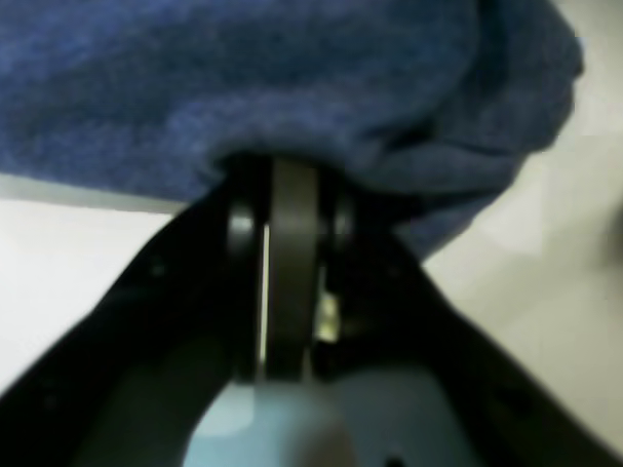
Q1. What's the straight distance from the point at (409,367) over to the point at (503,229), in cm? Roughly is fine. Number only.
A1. 6

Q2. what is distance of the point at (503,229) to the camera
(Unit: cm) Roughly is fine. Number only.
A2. 13

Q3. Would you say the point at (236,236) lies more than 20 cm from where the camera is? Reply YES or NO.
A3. NO.

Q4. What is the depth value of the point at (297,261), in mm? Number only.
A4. 92

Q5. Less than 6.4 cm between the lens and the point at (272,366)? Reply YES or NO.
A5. NO.

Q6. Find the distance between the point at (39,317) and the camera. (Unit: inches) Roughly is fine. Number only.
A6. 5

